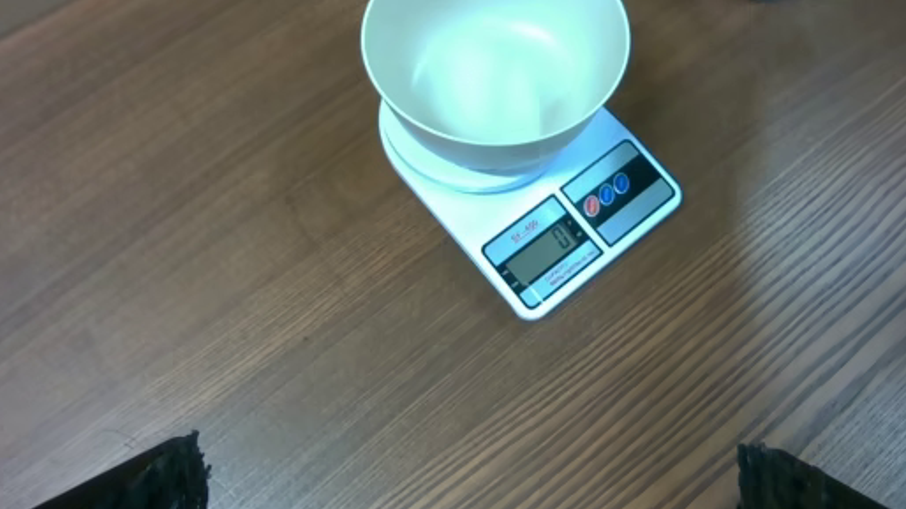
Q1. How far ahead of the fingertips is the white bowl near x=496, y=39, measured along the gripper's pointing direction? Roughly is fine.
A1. about 38 centimeters

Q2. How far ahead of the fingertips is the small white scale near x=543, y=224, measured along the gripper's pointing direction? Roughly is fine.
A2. about 30 centimeters

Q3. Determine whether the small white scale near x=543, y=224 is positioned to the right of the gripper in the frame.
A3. yes

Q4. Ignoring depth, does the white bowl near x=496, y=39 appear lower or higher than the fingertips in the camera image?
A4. higher

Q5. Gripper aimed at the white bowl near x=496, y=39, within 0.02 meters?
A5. no

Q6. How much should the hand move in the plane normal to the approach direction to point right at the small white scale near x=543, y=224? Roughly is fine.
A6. right: 4 centimeters and down: 7 centimeters

